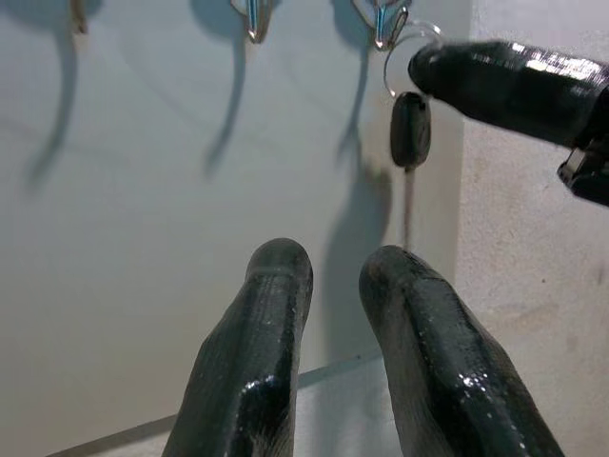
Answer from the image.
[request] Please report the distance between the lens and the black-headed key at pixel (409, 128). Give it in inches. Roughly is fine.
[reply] Close to 7 in.
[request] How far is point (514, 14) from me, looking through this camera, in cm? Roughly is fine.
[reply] Close to 23 cm.
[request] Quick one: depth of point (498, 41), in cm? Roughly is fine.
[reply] That's 14 cm.
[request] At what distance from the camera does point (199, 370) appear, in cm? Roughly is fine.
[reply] Point (199, 370) sits about 6 cm away.
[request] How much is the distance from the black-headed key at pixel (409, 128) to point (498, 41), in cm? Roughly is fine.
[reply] Approximately 5 cm.
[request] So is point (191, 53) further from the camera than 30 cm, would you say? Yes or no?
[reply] No
